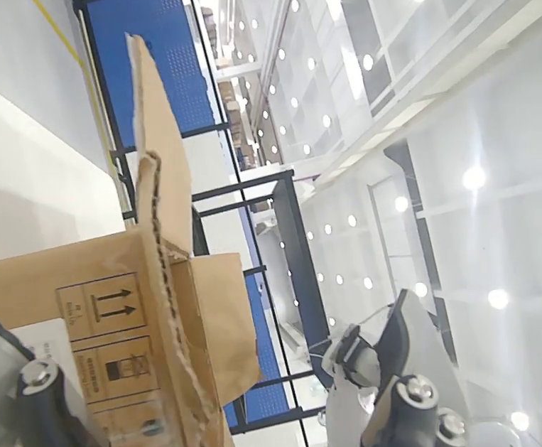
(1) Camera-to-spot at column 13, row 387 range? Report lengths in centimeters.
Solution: 7 cm
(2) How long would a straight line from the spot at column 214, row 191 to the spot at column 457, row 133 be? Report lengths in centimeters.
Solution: 546 cm
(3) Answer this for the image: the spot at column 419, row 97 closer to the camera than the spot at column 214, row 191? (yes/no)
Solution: No
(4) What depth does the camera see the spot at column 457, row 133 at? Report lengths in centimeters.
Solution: 553 cm
